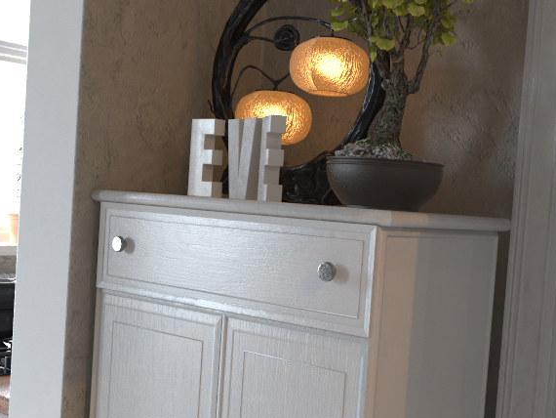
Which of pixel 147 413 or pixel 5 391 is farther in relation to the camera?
pixel 5 391

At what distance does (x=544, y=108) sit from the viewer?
1408mm

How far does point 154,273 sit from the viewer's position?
1.49 metres

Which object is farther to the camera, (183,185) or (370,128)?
(183,185)

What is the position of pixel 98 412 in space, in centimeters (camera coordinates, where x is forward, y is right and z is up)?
(159, -33, -37)

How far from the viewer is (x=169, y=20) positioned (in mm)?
1720

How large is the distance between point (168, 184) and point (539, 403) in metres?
0.82

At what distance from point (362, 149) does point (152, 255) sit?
413mm

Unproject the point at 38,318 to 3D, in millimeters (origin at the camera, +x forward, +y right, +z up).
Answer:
(1644, -448, -207)

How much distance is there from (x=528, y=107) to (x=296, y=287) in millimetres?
506

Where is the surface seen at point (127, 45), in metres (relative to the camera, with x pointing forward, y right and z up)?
(1.65, -0.28, 0.30)

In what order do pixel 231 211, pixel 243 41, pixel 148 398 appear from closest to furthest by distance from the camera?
pixel 231 211, pixel 148 398, pixel 243 41

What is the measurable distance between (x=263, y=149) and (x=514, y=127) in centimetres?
45

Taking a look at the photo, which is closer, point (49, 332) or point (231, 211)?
point (231, 211)

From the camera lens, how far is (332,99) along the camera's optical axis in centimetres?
178

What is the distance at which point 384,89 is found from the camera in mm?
1412

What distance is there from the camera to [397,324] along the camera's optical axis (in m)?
1.22

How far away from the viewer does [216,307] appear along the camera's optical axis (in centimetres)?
138

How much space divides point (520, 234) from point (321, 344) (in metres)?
0.42

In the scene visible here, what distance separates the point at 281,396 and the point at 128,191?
48 cm

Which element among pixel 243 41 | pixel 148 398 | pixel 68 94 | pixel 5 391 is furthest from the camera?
pixel 5 391

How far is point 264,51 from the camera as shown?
1.91 m

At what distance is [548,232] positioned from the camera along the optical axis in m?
1.39
